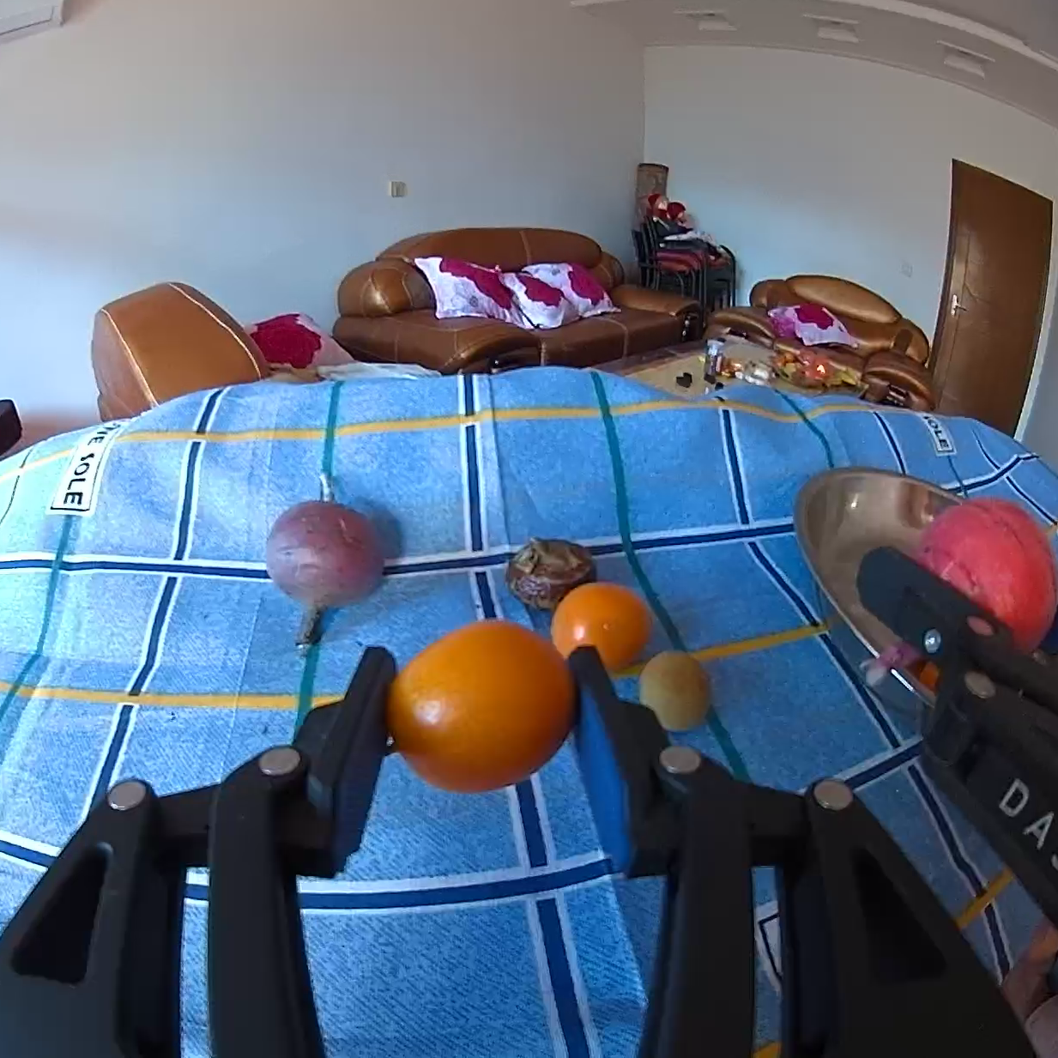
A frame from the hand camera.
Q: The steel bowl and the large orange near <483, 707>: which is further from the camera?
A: The steel bowl
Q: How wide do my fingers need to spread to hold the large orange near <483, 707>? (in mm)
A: 37 mm
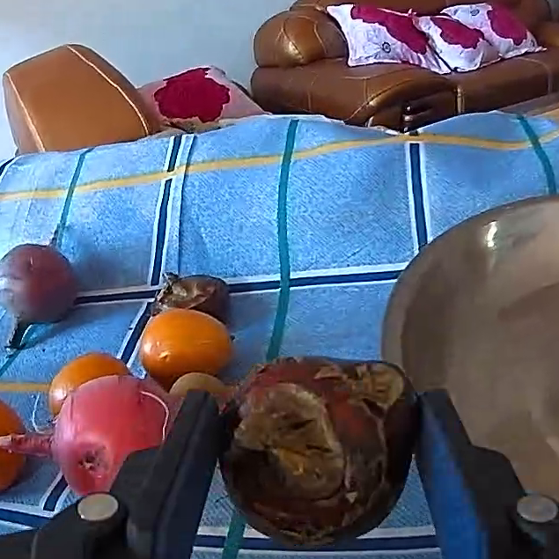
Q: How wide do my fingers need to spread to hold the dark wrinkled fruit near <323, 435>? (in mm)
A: 38 mm
